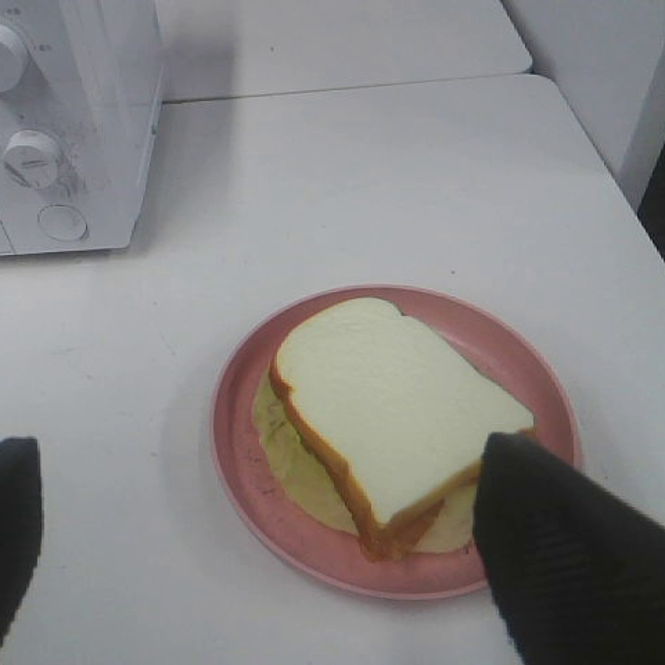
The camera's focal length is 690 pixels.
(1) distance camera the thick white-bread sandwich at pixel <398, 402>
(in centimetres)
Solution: 38.3 centimeters
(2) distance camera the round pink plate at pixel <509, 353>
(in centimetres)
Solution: 43.6 centimeters
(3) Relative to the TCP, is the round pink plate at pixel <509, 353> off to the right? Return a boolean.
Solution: true
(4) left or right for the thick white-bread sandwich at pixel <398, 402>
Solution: right
